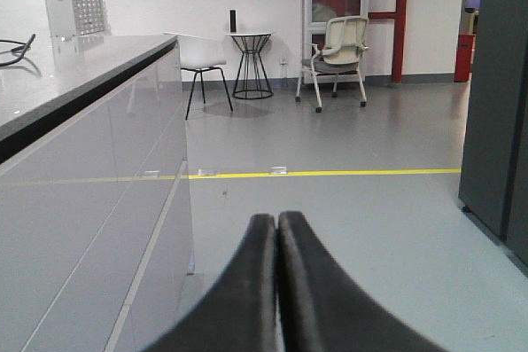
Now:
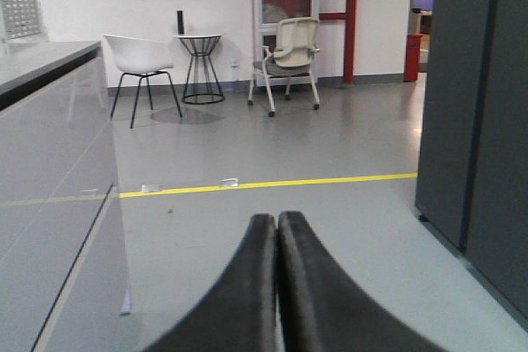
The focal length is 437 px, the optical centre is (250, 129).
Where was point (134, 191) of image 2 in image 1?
[191, 174]
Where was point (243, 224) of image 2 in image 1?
[291, 207]
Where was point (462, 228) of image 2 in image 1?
[503, 216]
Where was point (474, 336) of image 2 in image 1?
[509, 312]
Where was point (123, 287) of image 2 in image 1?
[189, 250]
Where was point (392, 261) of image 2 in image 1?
[433, 245]
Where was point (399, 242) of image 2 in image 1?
[441, 229]
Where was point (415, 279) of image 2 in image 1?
[454, 262]
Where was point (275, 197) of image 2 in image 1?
[321, 185]
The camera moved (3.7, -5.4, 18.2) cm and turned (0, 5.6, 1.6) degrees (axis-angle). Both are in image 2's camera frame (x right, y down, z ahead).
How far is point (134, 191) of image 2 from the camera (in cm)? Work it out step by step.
Same point in image 1: (191, 174)
Lens distortion: small
Without the rotation = (191, 174) rotated by (0, -5.6, -1.6) degrees = (148, 177)
Parallax in x = 148 − 134 = 14 px
Pixels from centre = 148 − 250 = -102 px
Depth = (focal length × move right − pixels from centre × move ahead) ÷ parallax = (437 × 3.7 − (-102) × 18.2) ÷ 14 = (1616.9 − (-1856.4)) ÷ 14 = 3473.3 ÷ 14 = 248.1 cm
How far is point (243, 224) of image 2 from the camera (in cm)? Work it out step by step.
Same point in image 1: (291, 207)
Lens distortion: small
Without the rotation = (291, 207) rotated by (0, -5.6, -1.6) degrees = (250, 206)
Parallax in y = 206 − 224 = -18 px
Pixels from centre = 206 − 129 = 77 px
Depth = (focal length × move down − pixels from centre × move ahead) ÷ parallax = (437 × (-5.4) − 77 × 18.2) ÷ (-18) = (-2359.8 − 1401.4) ÷ (-18) = -3761.2 ÷ (-18) = 209.0 cm
